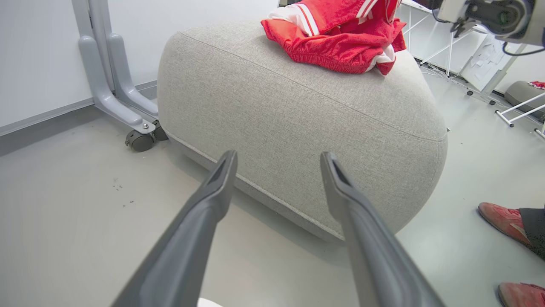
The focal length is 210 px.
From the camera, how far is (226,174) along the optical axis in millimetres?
88

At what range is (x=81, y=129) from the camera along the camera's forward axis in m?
0.554

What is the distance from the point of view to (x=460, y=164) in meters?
0.933

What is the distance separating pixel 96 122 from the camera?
58.8cm

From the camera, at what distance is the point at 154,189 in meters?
0.475

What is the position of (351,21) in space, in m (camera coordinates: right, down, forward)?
(0.123, -0.192, 0.318)

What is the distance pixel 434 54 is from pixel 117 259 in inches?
166.51

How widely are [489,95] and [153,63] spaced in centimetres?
381.7

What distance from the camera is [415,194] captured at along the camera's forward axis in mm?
303

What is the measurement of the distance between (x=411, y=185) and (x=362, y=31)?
0.812ft

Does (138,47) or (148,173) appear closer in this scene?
(148,173)

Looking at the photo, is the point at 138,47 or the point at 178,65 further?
the point at 138,47

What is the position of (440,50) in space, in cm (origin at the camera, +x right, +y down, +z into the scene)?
(251.9, -143.1, 303.0)

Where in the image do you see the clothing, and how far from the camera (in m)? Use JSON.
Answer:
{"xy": [340, 38], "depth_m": 0.299}

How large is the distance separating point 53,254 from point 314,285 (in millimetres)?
470

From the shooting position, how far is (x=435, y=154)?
0.950 ft

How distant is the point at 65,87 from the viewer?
482 mm
